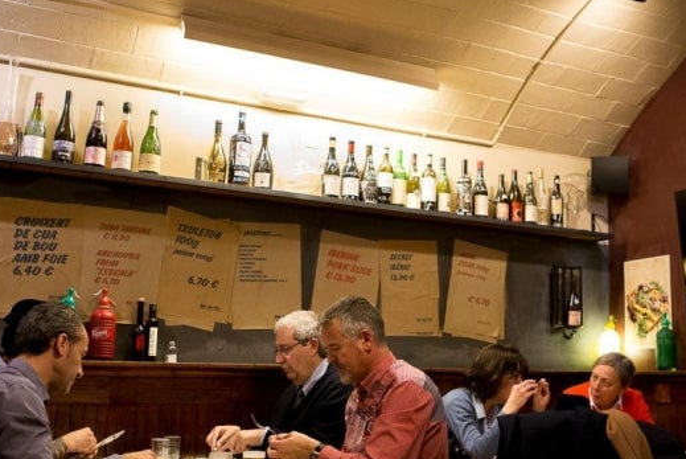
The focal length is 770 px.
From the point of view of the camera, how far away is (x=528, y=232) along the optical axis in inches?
212

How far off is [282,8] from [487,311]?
243 centimetres

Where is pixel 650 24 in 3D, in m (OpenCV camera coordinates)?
(2.01, -1.34, 4.99)

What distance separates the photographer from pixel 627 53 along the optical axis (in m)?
5.16

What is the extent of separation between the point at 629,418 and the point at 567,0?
9.96 ft

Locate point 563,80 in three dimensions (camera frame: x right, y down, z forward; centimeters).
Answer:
(151, -102, 526)

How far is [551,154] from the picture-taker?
225 inches

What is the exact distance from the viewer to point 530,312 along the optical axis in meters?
5.48

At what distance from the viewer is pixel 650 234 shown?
17.7 ft

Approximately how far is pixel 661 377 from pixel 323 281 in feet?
7.50

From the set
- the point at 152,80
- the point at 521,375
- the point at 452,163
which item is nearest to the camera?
the point at 521,375

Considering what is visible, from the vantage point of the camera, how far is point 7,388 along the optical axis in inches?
87.8

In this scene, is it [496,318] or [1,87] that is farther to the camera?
[496,318]

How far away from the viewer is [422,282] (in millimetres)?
5126

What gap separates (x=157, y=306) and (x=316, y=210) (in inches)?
44.9

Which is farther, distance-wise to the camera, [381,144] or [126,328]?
[381,144]

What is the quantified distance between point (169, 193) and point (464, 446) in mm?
2180

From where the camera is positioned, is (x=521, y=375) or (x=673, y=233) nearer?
(x=521, y=375)

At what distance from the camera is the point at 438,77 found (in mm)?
5065

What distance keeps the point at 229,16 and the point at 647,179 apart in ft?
10.3

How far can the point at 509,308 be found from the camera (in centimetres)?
540

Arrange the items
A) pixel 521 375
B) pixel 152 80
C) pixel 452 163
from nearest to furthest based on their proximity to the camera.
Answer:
pixel 521 375
pixel 152 80
pixel 452 163

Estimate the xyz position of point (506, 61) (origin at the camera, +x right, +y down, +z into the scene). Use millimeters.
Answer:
(1081, -1107, 5070)
